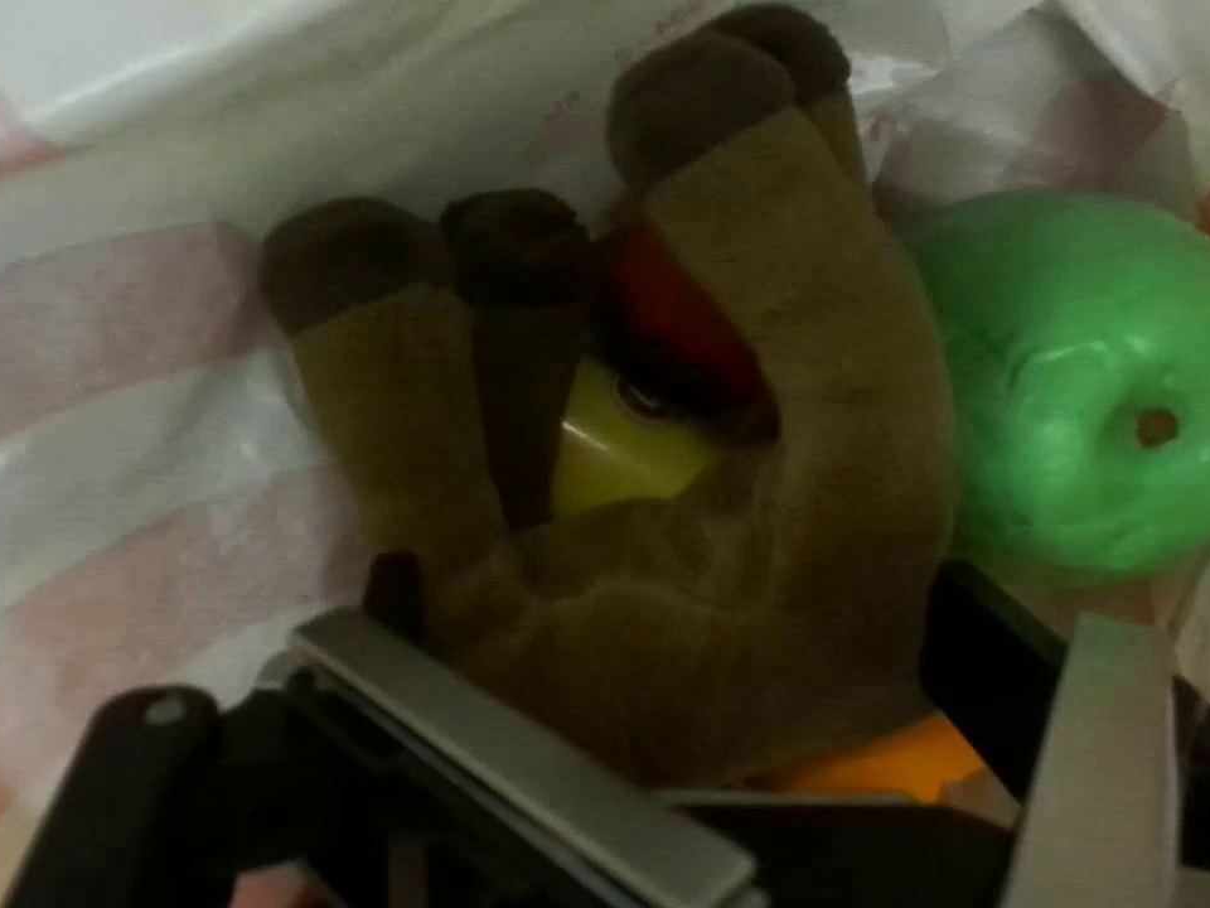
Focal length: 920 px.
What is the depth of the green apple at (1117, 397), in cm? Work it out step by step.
True size ≈ 6.8 cm
Edge pixels: (1083, 193), (1147, 576)
Size in the image = sqrt((1147 - 1083)^2 + (576 - 193)^2) = 388 px
Depth = focal length * true size / size in the image = 920 * 6.8 / 388 = 16.1 cm
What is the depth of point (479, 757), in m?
0.088
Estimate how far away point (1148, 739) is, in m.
0.097
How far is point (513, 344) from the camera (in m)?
0.166
